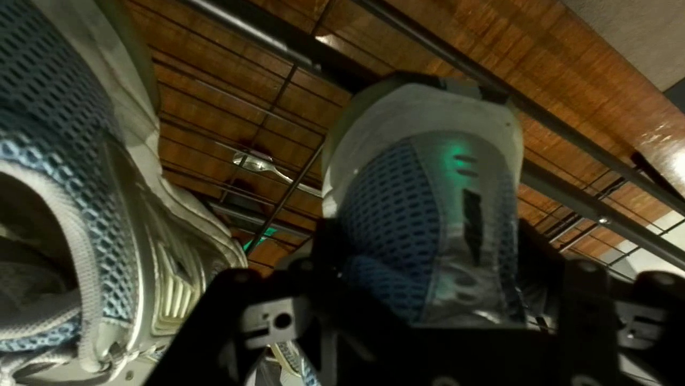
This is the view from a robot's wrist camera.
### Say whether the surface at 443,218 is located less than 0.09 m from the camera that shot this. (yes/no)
no

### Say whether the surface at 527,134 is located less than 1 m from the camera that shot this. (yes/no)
yes

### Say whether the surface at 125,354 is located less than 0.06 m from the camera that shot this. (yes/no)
no

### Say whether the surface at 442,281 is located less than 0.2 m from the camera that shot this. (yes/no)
yes

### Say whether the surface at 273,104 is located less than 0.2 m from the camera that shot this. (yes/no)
no

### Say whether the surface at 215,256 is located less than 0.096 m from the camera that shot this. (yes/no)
no

